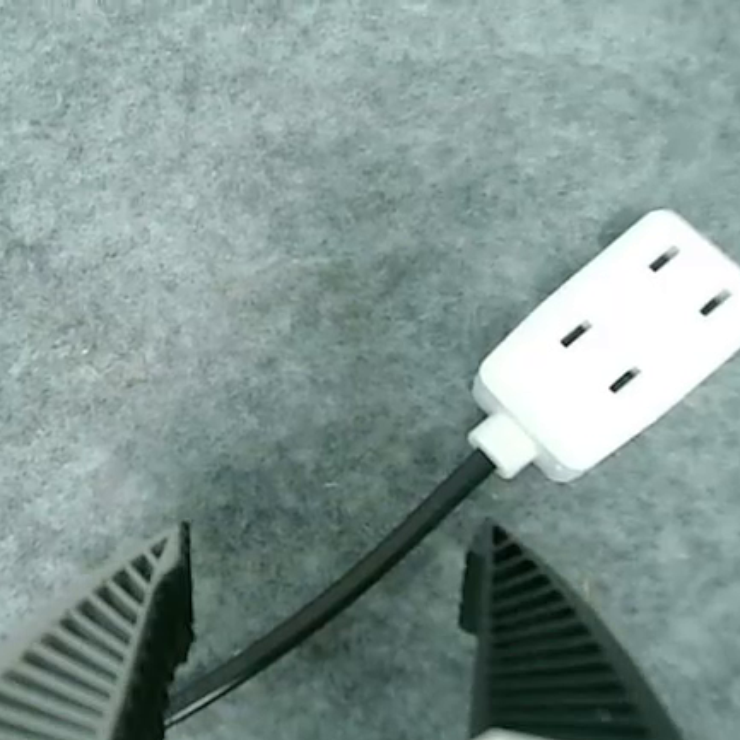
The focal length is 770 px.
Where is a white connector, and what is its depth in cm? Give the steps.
Pixel: (658, 311)
Opposite edges: (490, 456), (724, 254)
Size in the image = √((724 - 490)² + (456 - 254)²) = 309 px
True size ≈ 5.7 cm
Distance = focal length · true size / size in the image = 770 · 5.7 / 309 = 14.2 cm
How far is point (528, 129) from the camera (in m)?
0.18
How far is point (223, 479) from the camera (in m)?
0.17
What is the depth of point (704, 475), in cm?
15.6
